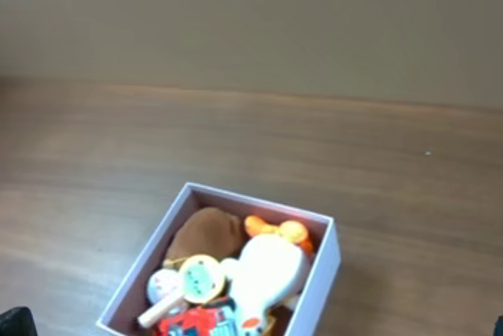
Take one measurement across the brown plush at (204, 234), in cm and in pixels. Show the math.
Real size ~ 8.0 cm
Endpoints: (174, 239), (241, 228)
Size in the image = sqrt((241 - 174)**2 + (239 - 228)**2) = 68 px
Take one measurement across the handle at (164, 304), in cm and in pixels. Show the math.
Real size ~ 5.6 cm
Endpoints: (140, 325), (182, 291)
Size in the image = sqrt((182 - 140)**2 + (325 - 291)**2) = 54 px
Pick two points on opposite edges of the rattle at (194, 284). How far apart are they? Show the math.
Real size ~ 8.1 cm
Endpoints: (163, 317), (218, 261)
Size in the image = sqrt((218 - 163)**2 + (317 - 261)**2) = 78 px
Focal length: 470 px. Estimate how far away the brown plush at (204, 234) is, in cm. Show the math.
Depth = focal length * real size / size in the image = 470 * 8.0 / 68 = 55.3 cm
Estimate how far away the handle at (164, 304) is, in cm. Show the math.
Depth = focal length * real size / size in the image = 470 * 5.6 / 54 = 48.7 cm
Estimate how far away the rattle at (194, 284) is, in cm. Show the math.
Depth = focal length * real size / size in the image = 470 * 8.1 / 78 = 48.8 cm
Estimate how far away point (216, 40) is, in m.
0.745
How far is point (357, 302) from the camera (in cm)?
52.3
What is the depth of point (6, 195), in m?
0.765
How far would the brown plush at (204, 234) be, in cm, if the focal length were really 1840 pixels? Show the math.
Depth = focal length * real size / size in the image = 1840 * 8.0 / 68 = 216.5 cm
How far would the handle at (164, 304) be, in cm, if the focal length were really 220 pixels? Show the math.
Depth = focal length * real size / size in the image = 220 * 5.6 / 54 = 22.8 cm
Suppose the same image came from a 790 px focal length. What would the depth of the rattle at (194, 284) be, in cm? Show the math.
Depth = focal length * real size / size in the image = 790 * 8.1 / 78 = 82.0 cm
